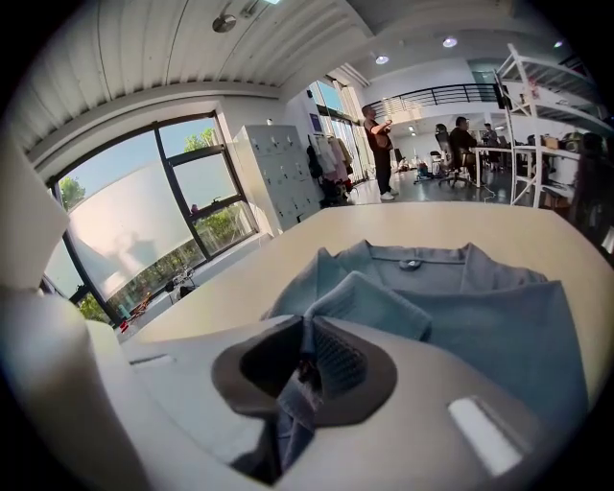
(1) Pixel x=298, y=198 closer than pixel x=266, y=165? (Y/N)
Solution: N.
(2) how far between pixel x=298, y=198 and pixel x=268, y=334
(in cm)
Solution: 211 cm.
(3) What depth does the camera see pixel x=257, y=155 at (cm)?
Solution: 153 cm.
